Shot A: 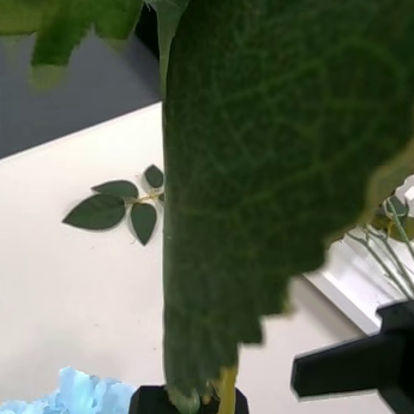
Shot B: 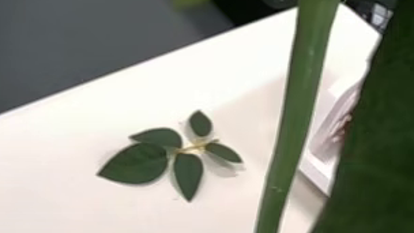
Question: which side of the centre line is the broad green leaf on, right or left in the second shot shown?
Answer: Left.

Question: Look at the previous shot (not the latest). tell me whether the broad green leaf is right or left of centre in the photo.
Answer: Left.

